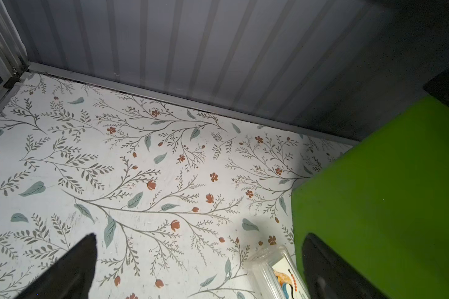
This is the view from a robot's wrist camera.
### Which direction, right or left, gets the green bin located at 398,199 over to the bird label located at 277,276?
left

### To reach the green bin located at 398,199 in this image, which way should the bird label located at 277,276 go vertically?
up

